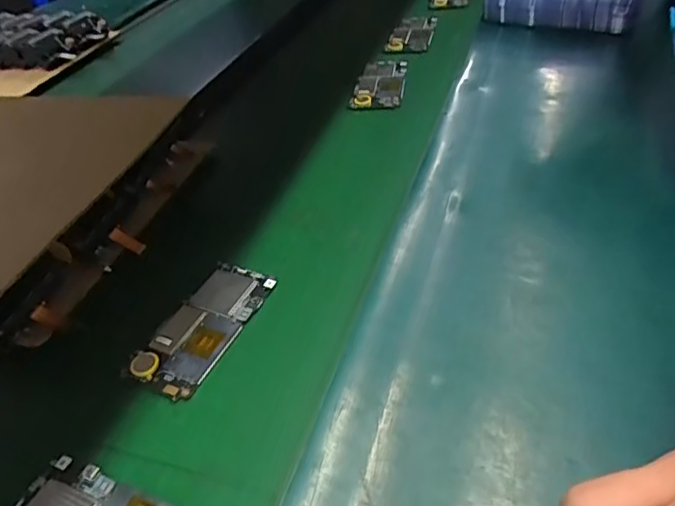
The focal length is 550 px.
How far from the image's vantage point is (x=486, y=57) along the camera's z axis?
0.721 meters

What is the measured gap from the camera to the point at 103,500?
328 mm

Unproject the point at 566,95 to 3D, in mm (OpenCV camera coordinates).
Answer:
(266, -183, 626)

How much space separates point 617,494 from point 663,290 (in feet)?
0.849

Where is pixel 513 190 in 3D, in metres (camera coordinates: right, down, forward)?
(0.168, -0.059, 0.515)

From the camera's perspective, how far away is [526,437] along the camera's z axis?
32.7 centimetres

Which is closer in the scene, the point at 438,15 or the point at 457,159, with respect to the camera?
the point at 457,159

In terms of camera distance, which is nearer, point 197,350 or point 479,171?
point 197,350

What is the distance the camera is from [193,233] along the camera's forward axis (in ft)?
2.569

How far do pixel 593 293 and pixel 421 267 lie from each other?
13.3 centimetres

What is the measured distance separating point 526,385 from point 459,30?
0.630 m

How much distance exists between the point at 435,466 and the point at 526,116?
0.427 metres

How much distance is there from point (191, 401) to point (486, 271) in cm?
24.2

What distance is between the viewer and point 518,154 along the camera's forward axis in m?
0.553

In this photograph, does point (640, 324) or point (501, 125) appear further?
point (501, 125)

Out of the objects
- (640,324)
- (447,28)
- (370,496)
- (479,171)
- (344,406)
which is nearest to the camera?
(370,496)

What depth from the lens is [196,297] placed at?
447 mm

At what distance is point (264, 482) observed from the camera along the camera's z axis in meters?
0.325

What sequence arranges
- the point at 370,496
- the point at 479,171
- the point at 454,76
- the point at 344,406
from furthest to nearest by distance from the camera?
the point at 454,76 > the point at 479,171 > the point at 344,406 > the point at 370,496

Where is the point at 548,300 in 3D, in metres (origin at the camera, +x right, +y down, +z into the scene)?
(0.159, 0.036, 0.408)

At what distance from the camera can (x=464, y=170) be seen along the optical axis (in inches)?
20.84

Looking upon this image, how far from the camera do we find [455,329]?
391 mm

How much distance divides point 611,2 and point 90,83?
0.821 meters
